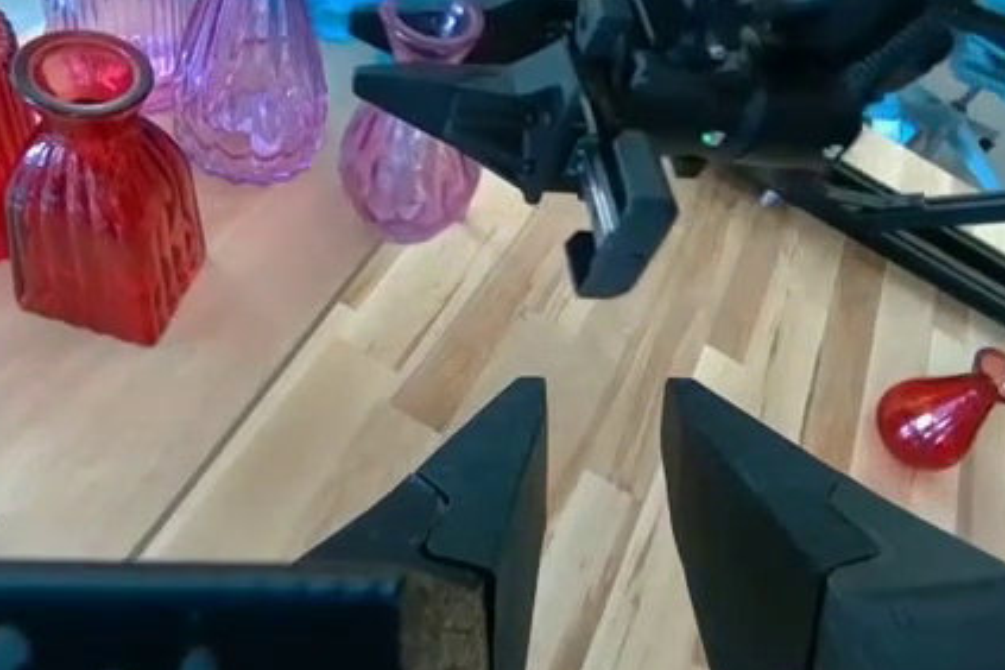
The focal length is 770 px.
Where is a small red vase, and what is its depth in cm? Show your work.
Pixel: (932, 407)
Edge pixels: (942, 378), (971, 448)
Span in the image = √((971 − 942)² + (448 − 378)²) = 76 px
Real span ≈ 5.6 cm
Depth = focal length × real span / span in the image = 770 × 5.6 / 76 = 56.7 cm
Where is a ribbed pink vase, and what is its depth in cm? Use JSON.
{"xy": [409, 179], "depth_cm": 32.5}
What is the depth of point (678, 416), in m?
0.096
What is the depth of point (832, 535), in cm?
6.4
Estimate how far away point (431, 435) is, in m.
0.470
